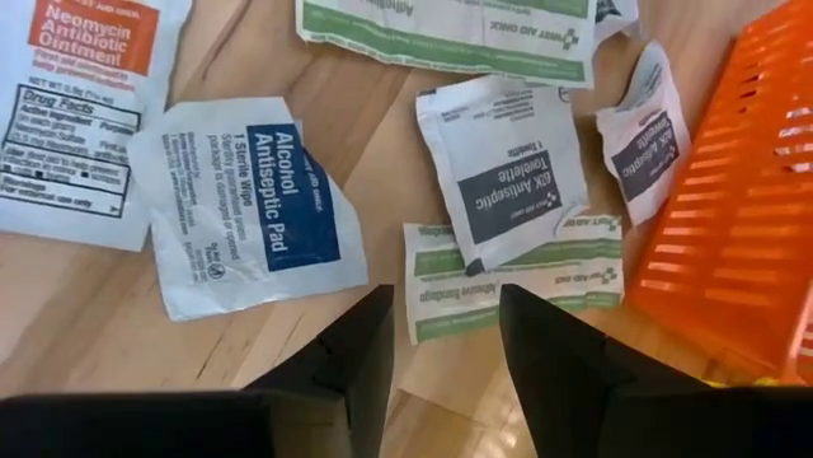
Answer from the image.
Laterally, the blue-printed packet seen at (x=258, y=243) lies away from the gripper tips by 4.8 centimetres left.
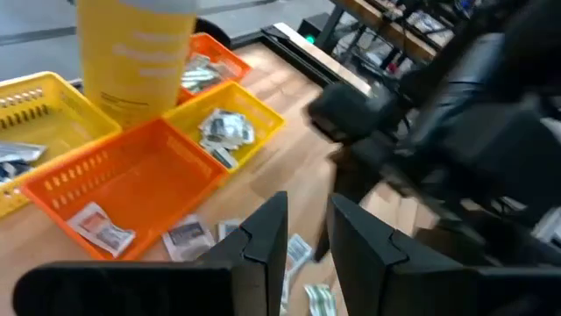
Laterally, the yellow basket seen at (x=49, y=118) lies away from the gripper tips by 29.1 centimetres left.
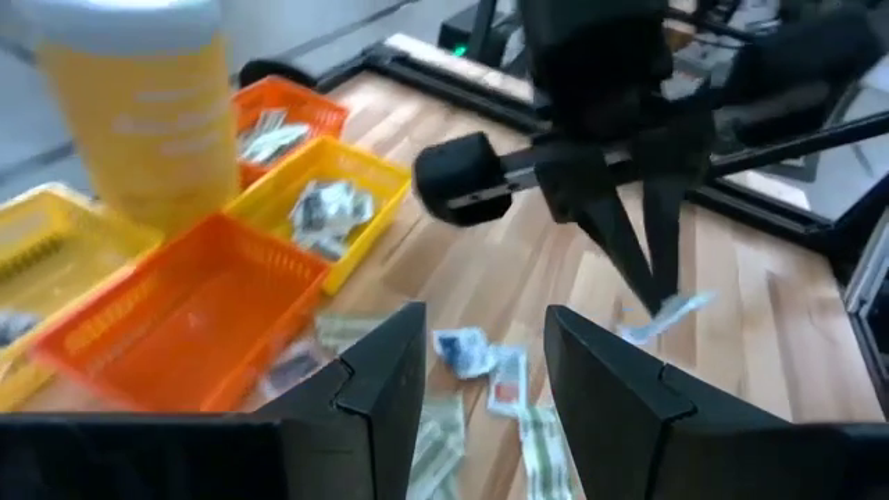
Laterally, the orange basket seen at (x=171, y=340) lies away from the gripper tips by 21.8 centimetres left.
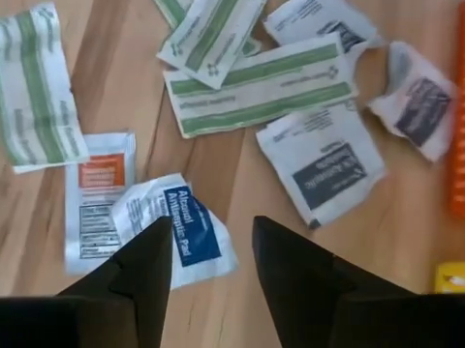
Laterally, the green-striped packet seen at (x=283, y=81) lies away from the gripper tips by 3.7 centimetres right.
